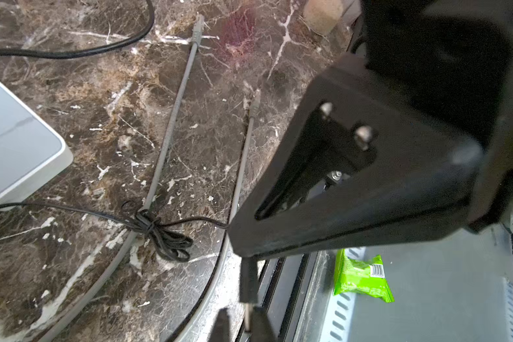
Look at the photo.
Q1. aim check on the plug, tolerance 3 centimetres
A1. yes

Q2. How far must you still advance to be level with the grey tray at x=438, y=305? No need to be exact. Say it as you would aloud.
A2. sixteen centimetres

Q3. Left or right of the gripper: the grey tray?
A3. right

Q4. What's the camera depth reading for the plug? No need to be exact. Say it as you would aloud.
A4. nine centimetres

